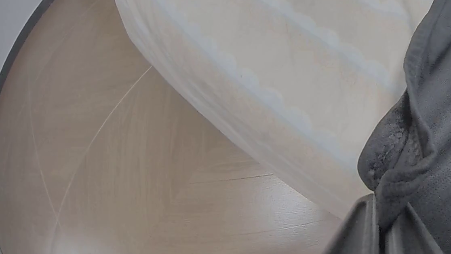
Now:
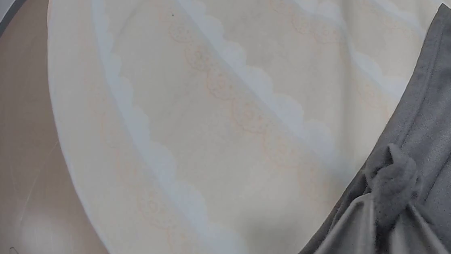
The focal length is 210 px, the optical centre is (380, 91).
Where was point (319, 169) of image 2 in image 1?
[393, 23]
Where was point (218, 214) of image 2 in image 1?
[345, 41]
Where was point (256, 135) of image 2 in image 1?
[357, 9]
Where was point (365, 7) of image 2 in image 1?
out of view
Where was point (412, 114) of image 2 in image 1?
[435, 5]
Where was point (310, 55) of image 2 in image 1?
out of view
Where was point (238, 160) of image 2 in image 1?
[351, 19]
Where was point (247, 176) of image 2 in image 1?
[357, 25]
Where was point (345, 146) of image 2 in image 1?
[404, 15]
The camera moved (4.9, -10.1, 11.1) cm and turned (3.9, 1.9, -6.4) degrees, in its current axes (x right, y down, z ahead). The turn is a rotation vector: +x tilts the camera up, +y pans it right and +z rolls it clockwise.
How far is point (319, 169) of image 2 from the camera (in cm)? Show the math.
In image 1: (393, 23)
Lens distortion: small
Without the rotation = (393, 23) rotated by (-3.9, -1.9, 6.4) degrees = (392, 40)
Parallax in y = 40 - 169 = -129 px
Pixels from centre = 40 - 91 = -51 px
Depth = (focal length * move down - pixels from centre * move ahead) / parallax = (210 * (-10.1) - (-51) * 11.1) / (-129) = (-2121 - (-566.1)) / (-129) = -1554.9 / (-129) = 12.1 cm
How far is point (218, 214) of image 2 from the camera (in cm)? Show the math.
In image 1: (345, 41)
Lens distortion: too large to triangulate
Depth by eye: about 8.2 cm
